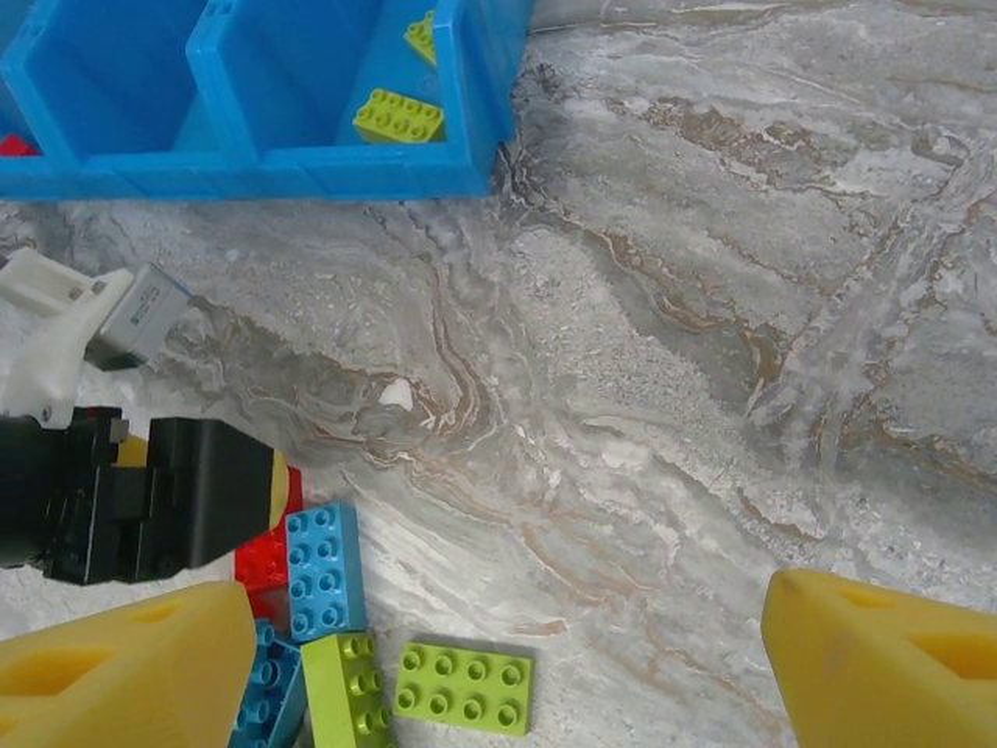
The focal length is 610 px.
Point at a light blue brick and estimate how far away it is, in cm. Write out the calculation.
Pixel: (323, 541)
Edges: (317, 508), (330, 632)
Apparent span = sqrt((330 - 317)^2 + (632 - 508)^2) = 125 px
Physical span ≈ 6.1 cm
Distance = focal length * physical span / apparent span = 610 * 6.1 / 125 = 29.8 cm
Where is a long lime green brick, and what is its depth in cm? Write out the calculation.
Pixel: (455, 686)
Edges: (397, 678), (530, 698)
Apparent span = sqrt((530 - 397)^2 + (698 - 678)^2) = 134 px
Physical span ≈ 6.4 cm
Distance = focal length * physical span / apparent span = 610 * 6.4 / 134 = 29.1 cm
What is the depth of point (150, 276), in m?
0.257
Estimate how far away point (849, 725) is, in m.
0.072
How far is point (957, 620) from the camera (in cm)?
7.2
